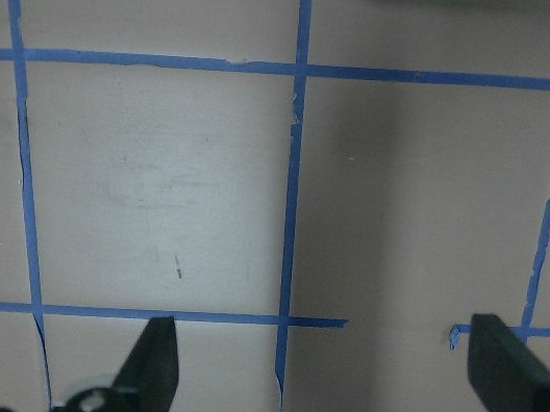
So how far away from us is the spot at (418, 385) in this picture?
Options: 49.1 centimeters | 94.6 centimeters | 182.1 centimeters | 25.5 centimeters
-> 49.1 centimeters
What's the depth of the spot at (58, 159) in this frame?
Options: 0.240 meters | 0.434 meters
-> 0.434 meters
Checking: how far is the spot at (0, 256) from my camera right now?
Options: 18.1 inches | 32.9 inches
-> 18.1 inches
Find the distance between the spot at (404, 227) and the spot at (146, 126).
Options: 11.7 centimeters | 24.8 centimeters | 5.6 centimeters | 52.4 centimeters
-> 24.8 centimeters
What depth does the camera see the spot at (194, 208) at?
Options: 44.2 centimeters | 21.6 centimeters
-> 44.2 centimeters
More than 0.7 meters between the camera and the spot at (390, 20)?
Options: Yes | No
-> No
